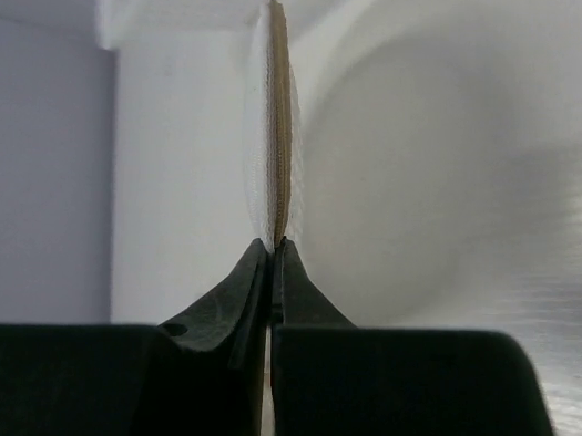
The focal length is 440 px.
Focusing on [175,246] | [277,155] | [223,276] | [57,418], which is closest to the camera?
[57,418]

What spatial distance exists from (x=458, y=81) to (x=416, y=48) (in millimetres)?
31

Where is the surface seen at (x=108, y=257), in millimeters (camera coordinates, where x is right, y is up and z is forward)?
(-296, -64, 707)

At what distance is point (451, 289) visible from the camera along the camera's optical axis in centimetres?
18.2

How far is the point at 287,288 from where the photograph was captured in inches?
3.97

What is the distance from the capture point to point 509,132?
0.535 ft

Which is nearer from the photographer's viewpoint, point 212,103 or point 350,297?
point 350,297

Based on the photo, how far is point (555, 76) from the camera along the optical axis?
0.150 m

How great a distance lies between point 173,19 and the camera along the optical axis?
30.1 centimetres

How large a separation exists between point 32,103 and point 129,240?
31.0cm

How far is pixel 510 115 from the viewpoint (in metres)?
0.163

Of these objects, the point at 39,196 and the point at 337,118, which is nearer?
the point at 337,118

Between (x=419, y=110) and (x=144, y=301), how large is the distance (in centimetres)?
41.9

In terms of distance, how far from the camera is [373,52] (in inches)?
8.75

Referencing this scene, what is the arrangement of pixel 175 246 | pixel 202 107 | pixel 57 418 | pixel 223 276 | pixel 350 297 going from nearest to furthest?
pixel 57 418, pixel 350 297, pixel 223 276, pixel 202 107, pixel 175 246

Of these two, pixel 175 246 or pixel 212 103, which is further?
pixel 175 246

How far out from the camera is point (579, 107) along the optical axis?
144 mm

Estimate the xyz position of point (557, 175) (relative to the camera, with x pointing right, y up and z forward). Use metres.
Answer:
(0.092, 0.015, 0.149)

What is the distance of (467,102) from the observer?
17.8 cm

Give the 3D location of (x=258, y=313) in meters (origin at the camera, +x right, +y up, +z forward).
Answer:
(-0.007, -0.019, 0.090)

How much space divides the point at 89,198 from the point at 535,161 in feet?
2.280

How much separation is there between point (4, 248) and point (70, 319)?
0.463ft

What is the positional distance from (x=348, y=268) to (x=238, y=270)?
0.126 meters
